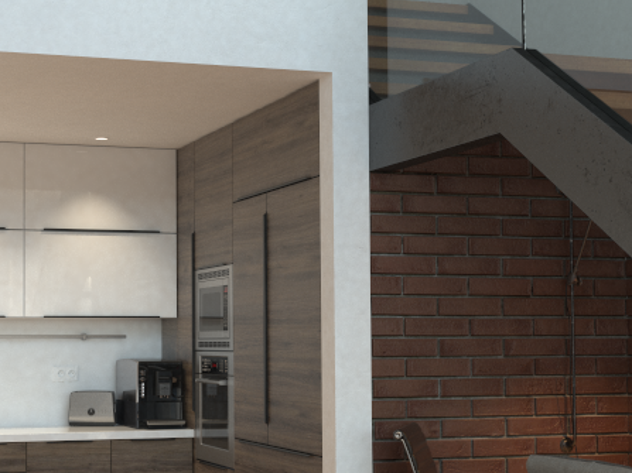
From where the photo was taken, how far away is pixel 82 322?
23.1 ft

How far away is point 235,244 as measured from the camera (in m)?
6.10

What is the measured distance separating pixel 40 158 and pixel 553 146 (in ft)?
11.5

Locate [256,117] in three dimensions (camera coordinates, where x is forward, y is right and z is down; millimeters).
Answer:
(5878, -279, -552)

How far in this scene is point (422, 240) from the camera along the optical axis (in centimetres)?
521

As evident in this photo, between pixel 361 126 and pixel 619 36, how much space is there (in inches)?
60.5

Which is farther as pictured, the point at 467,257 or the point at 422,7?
the point at 467,257

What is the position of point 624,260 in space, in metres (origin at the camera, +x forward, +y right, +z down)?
(5.61, 1.31, 0.11)

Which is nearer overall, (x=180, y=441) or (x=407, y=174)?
(x=407, y=174)

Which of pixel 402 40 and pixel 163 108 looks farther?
pixel 163 108

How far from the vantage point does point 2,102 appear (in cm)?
554

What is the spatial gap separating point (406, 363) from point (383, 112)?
1.02 meters

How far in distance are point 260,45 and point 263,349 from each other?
1.44 meters

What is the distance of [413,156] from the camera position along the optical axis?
4801 millimetres

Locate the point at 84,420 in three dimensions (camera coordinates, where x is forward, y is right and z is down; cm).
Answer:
(680, -128, 102)

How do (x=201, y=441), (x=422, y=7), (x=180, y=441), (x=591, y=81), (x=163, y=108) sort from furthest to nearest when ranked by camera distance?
(x=201, y=441), (x=180, y=441), (x=163, y=108), (x=422, y=7), (x=591, y=81)

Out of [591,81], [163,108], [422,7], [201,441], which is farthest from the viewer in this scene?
[201,441]

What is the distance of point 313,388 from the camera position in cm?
520

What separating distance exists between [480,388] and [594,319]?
629mm

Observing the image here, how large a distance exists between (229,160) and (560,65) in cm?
247

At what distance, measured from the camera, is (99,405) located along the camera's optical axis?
681 cm

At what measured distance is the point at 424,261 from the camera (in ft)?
17.1

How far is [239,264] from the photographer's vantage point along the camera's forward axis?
604 cm
